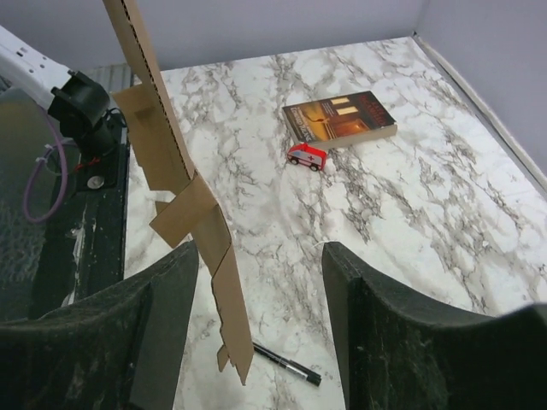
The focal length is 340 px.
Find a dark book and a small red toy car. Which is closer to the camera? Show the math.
Dark book: pixel (339, 118), depth ≈ 66.4 cm
Small red toy car: pixel (306, 155), depth ≈ 59.8 cm
Compare the depths: 59.8 < 66.4
Answer: small red toy car
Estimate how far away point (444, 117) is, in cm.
68.8
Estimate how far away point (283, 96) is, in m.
0.734
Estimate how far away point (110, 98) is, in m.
0.735
